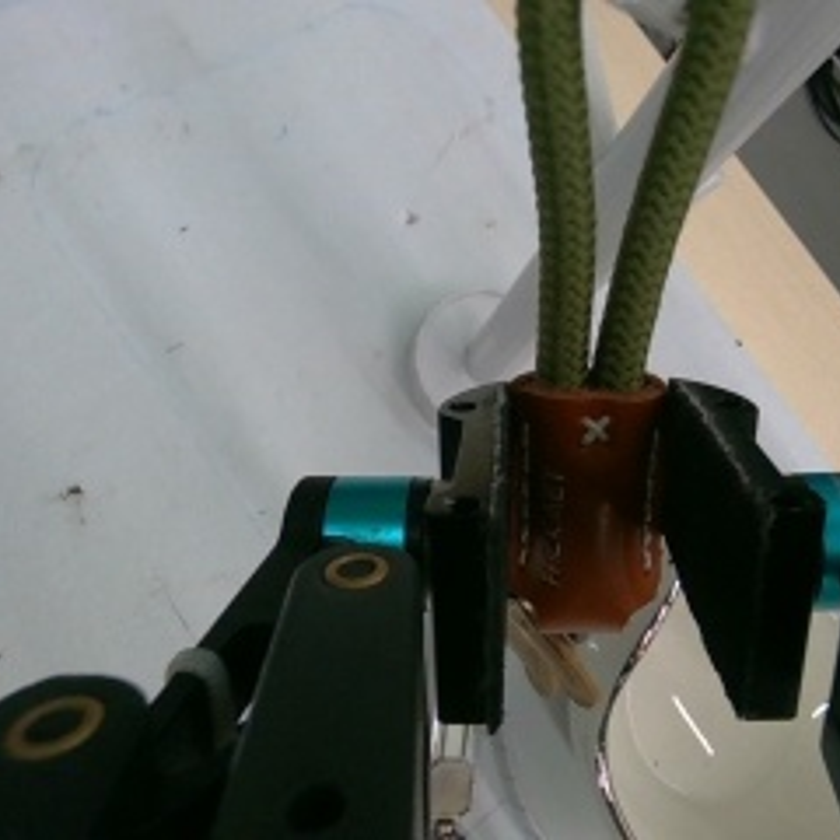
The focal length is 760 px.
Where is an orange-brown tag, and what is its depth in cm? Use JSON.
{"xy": [579, 463], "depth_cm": 9.7}
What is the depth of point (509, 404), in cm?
10.3
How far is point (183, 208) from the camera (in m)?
0.275
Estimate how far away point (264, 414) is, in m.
0.265
